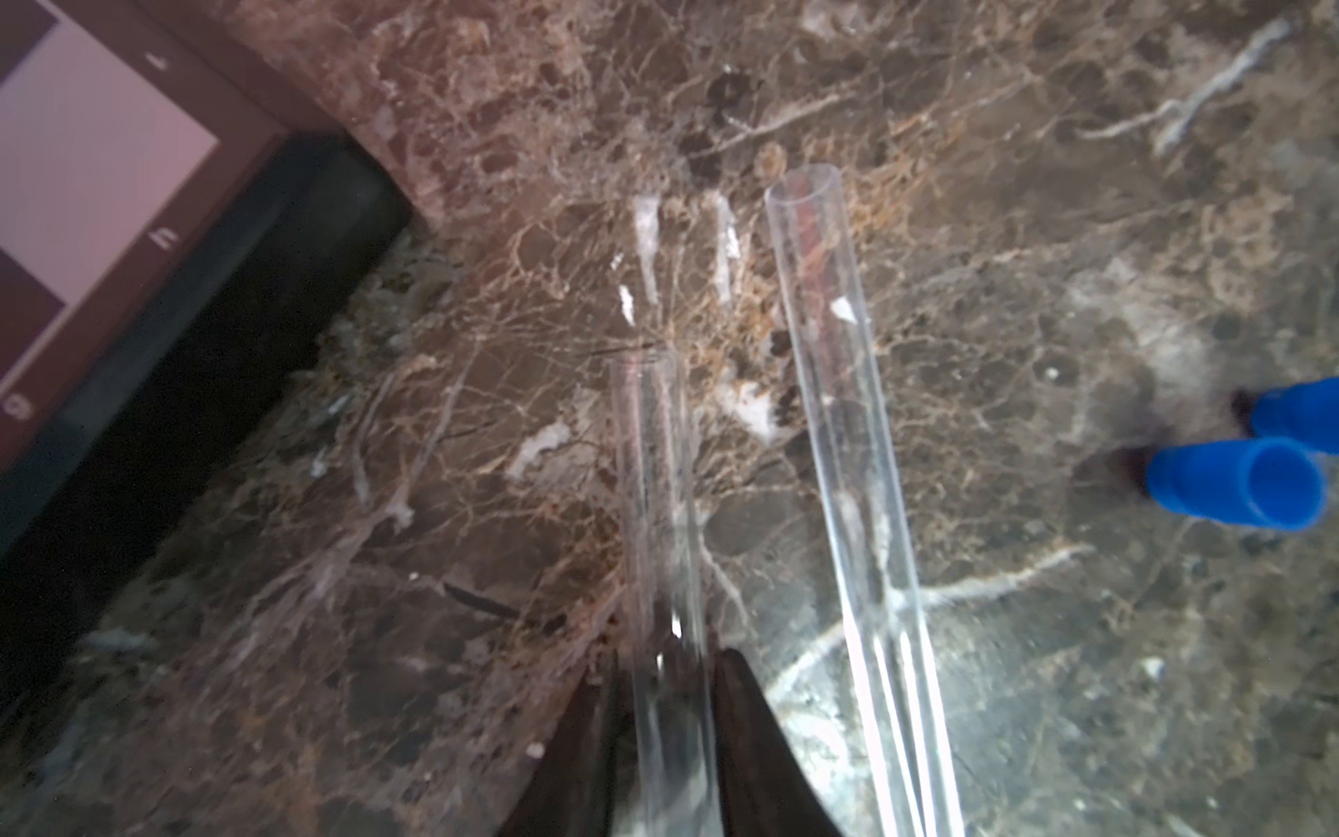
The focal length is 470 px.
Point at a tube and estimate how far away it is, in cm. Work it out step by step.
Location: (899, 702)
Edge pixels: (824, 512), (901, 497)
Span in pixels = sqrt((901 - 824)^2 + (512 - 497)^2) = 78 px
True span ≈ 1.7 cm
Distance from the camera = focal length * true span / span in pixels = 470 * 1.7 / 78 = 10.2 cm
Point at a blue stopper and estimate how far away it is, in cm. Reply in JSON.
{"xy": [1197, 472], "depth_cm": 9.3}
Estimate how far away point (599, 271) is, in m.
0.10
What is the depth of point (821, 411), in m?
0.10
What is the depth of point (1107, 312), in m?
0.11
